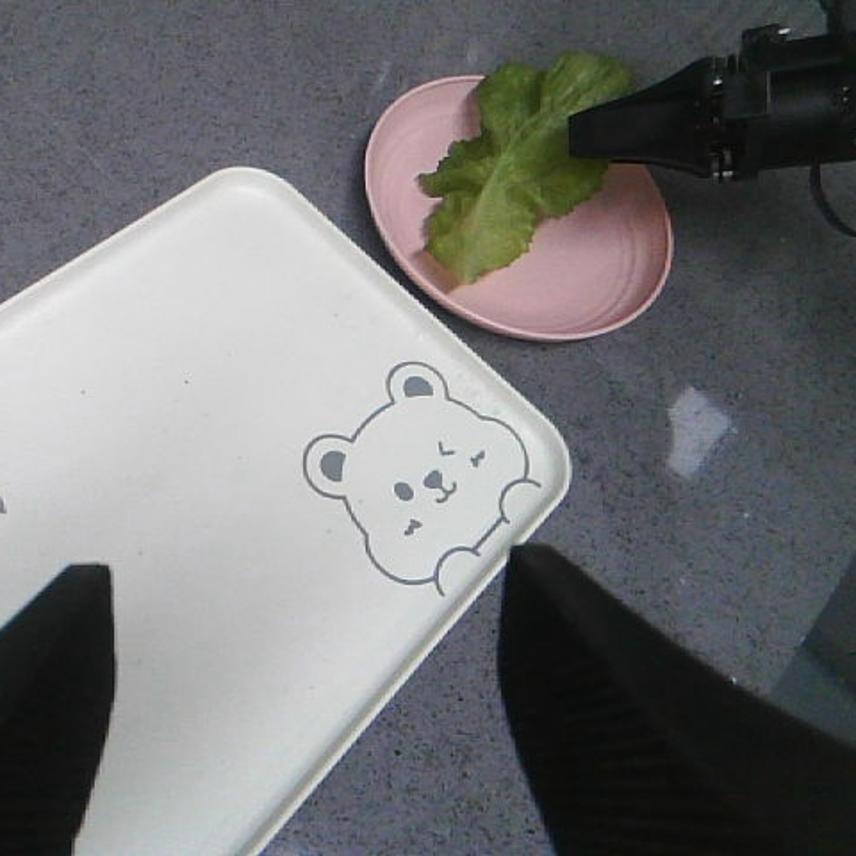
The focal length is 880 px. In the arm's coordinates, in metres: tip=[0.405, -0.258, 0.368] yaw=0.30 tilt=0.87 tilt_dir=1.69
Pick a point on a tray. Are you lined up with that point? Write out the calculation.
Tray: at (218, 411)
Going straight down, the gripper lands at: (138, 765)
Error right in the picture: about 0.026 m
Error up in the picture: about 0.169 m
Picture right, in the arm's axes = (cos(yaw), sin(yaw)) = (cos(0.30), sin(0.30)) = (0.955, 0.296)
Picture up, in the arm's axes = (-sin(yaw), cos(yaw)) = (-0.296, 0.955)
Move = error right * picture right + error up * picture up = 0.026 * (0.955, 0.296) + 0.169 * (-0.296, 0.955) = (-0.025, 0.169) m
Goal = tip + move = (0.405, -0.258) + (-0.025, 0.169) = (0.380, -0.089) m
Length of the move = sqrt((-0.025)^2 + 0.169^2) = 0.171 m
Lined up (within 0.02 m)? 0.171 >= 0.02, so no
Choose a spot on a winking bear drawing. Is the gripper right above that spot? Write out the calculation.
Winking bear drawing: at (427, 473)
Going straight down, the gripper lands at: (138, 765)
Error right in the picture: about 0.138 m
Error up in the picture: about 0.144 m
Picture right, in the arm's axes = (cos(yaw), sin(yaw)) = (cos(0.30), sin(0.30)) = (0.955, 0.296)
Picture up, in the arm's axes = (-sin(yaw), cos(yaw)) = (-0.296, 0.955)
Move = error right * picture right + error up * picture up = 0.138 * (0.955, 0.296) + 0.144 * (-0.296, 0.955) = (0.089, 0.178) m
Goal = tip + move = (0.405, -0.258) + (0.089, 0.178) = (0.494, -0.080) m
Length of the move = sqrt(0.089^2 + 0.178^2) = 0.199 m
Lined up (within 0.02 m)? 0.199 >= 0.02, so no
